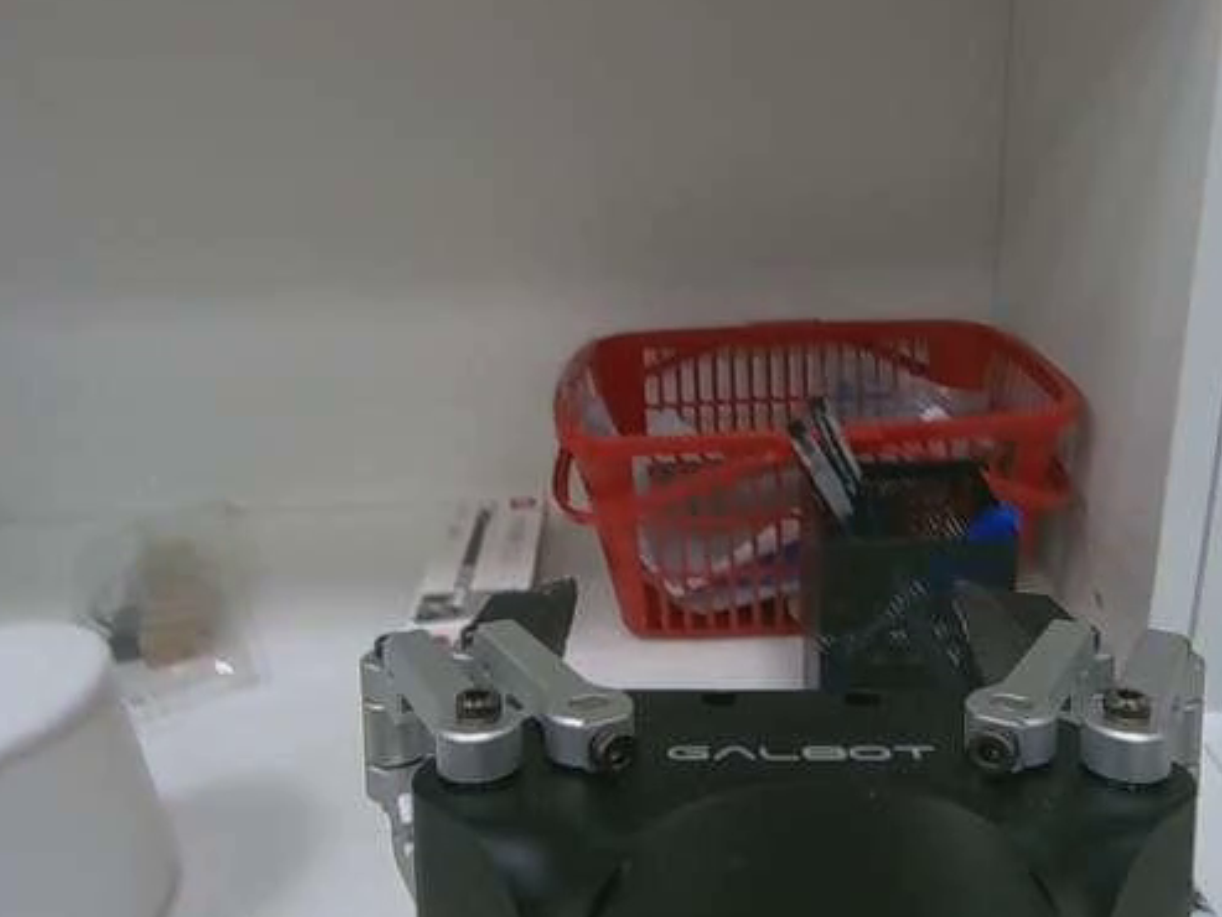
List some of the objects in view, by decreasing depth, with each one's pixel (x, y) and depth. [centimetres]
1. clear plastic bag: [169, 593]; 50.2 cm
2. red plastic basket: [675, 444]; 41.9 cm
3. black pen: [826, 482]; 40.0 cm
4. black pen: [829, 432]; 39.5 cm
5. black mesh pen holder: [881, 586]; 34.4 cm

